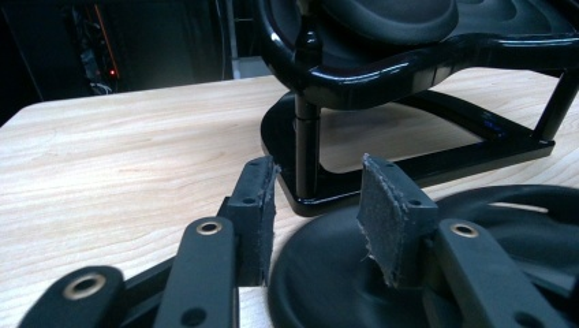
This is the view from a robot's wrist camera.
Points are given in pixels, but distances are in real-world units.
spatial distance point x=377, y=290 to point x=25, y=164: 343 mm.
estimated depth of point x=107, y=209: 234 mm.
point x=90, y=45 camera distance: 1606 mm.
